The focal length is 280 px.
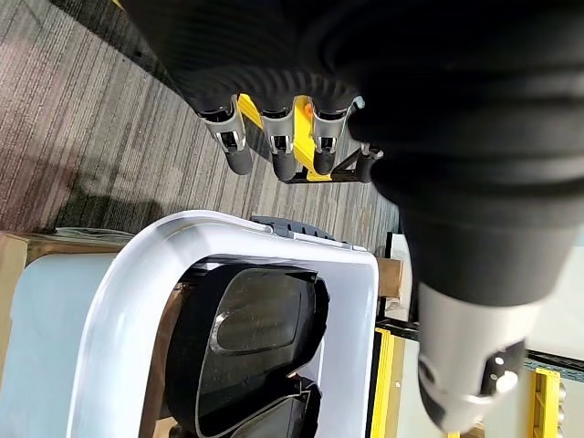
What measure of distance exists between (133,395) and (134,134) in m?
0.592

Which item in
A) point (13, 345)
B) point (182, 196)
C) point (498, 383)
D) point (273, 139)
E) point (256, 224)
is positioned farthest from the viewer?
point (182, 196)

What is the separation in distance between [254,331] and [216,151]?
59.7cm

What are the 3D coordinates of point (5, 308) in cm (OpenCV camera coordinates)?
(-33.1, 8.3, 32.1)

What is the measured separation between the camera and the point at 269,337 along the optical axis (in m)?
0.313

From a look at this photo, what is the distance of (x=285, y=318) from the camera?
34.0 centimetres

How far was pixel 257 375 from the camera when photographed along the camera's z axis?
294 millimetres

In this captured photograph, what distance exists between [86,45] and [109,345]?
62.0cm

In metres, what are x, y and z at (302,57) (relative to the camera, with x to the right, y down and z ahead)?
(0.001, -0.041, 0.066)

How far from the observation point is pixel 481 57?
44 millimetres

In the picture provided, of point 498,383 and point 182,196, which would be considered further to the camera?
point 182,196

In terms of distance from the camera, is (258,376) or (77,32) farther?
(77,32)

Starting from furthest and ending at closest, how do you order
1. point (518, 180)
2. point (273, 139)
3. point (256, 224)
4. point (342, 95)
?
1. point (256, 224)
2. point (273, 139)
3. point (342, 95)
4. point (518, 180)

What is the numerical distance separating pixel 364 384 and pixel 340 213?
3.455ft

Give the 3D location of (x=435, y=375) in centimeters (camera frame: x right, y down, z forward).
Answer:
(3.5, 3.6, 7.3)

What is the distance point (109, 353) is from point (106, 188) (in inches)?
20.61

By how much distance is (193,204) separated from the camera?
708 millimetres

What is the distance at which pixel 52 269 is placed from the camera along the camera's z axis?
27.5 cm

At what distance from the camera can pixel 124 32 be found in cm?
56.1

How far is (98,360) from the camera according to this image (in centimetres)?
12.3

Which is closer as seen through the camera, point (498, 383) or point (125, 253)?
point (498, 383)

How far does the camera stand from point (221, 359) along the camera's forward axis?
245 millimetres

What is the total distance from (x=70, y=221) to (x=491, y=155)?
62.2 cm
